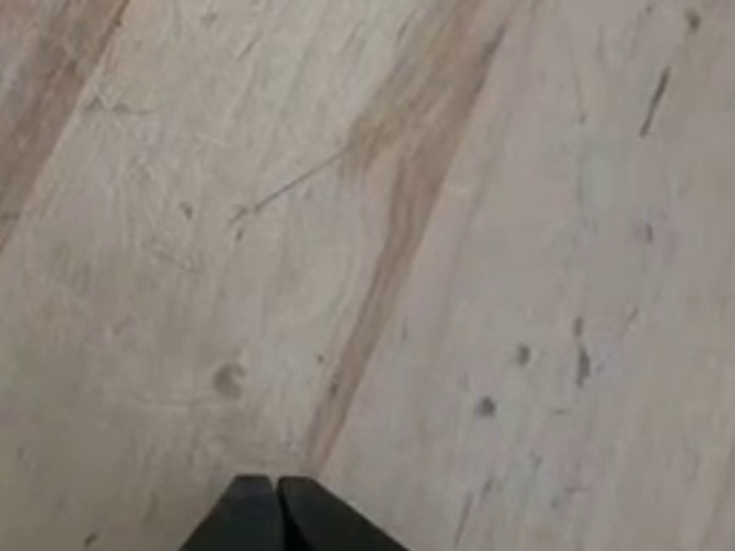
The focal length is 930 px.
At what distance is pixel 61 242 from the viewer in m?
0.11

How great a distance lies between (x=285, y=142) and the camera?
121 millimetres

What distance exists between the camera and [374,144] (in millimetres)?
124

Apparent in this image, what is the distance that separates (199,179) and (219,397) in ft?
0.09

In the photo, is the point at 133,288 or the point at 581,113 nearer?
the point at 133,288

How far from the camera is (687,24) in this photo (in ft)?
0.46

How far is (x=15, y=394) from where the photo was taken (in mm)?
104

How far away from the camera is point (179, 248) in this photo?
11.4 centimetres

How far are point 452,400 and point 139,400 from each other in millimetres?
39

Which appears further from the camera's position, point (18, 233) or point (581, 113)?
point (581, 113)

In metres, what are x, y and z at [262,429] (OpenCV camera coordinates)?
(-0.013, 0.019, 0.111)

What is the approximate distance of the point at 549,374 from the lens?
0.401 feet

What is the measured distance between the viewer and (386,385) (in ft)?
0.38

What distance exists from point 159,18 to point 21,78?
0.064 feet

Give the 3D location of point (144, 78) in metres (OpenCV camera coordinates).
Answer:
(-0.029, -0.025, 0.118)

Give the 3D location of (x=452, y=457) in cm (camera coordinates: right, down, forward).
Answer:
(1.0, 2.3, 11.6)

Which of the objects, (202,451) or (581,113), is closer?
(202,451)

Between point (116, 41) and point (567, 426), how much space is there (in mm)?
75

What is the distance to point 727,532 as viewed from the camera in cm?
12.3

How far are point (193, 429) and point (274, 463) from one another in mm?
11
